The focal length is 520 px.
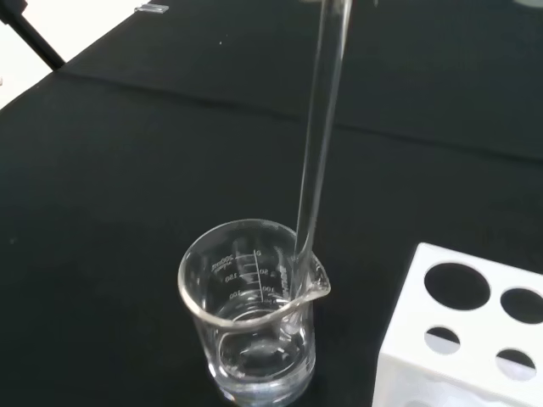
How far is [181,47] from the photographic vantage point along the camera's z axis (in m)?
0.645

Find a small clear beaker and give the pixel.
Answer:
[251, 314]

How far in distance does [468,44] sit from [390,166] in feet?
0.784

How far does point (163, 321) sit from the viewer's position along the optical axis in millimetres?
358

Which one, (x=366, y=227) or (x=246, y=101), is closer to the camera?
(x=366, y=227)

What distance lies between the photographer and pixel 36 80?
2.059 ft

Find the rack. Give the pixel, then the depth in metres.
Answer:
[461, 340], 0.240 metres

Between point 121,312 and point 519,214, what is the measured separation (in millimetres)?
308

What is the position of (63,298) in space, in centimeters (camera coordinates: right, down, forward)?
(-15.3, 6.9, 37.9)

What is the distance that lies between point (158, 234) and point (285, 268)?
153 millimetres

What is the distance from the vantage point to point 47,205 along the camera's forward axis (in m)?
0.452

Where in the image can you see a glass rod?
[319,145]

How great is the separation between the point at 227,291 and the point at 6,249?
0.699 feet

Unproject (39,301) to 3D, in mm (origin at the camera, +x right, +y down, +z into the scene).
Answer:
(-170, 71, 379)

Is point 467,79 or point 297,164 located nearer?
point 297,164

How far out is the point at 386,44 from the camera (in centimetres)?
61.3

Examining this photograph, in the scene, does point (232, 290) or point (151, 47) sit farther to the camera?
point (151, 47)

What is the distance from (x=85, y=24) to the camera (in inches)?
27.71

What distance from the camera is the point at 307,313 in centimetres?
27.1

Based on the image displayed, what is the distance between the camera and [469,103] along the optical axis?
1.696ft
